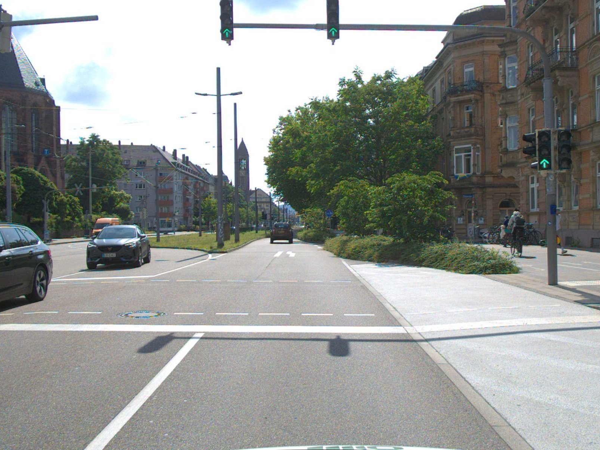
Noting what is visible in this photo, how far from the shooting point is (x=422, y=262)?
65.4 feet

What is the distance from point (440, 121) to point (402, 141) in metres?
5.07

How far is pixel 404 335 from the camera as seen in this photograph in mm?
8156

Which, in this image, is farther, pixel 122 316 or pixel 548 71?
pixel 548 71

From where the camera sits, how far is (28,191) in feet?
232

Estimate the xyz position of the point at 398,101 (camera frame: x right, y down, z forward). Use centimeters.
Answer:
(830, -990, 5041)

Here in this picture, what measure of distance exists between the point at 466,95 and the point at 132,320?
45.4 m

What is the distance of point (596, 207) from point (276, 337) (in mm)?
23070

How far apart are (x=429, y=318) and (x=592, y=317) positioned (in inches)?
92.2

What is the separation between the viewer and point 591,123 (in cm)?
2677

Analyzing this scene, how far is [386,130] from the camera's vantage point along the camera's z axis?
196 feet

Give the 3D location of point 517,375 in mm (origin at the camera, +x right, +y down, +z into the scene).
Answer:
(2137, 1407, 5870)

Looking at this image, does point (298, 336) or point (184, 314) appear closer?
point (298, 336)

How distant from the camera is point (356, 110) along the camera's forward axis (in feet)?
173

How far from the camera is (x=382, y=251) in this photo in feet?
77.7

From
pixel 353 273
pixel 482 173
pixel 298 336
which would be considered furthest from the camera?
pixel 482 173

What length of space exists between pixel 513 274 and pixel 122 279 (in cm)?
1047

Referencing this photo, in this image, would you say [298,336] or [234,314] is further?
[234,314]

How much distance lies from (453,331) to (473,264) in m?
8.90

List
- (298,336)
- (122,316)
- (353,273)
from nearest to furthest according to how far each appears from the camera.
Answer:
1. (298,336)
2. (122,316)
3. (353,273)

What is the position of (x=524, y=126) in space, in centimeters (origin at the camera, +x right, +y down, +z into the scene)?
(1328, -557, 3533)

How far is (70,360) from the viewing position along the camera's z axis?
22.2 ft

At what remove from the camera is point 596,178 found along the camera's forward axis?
27.0 metres
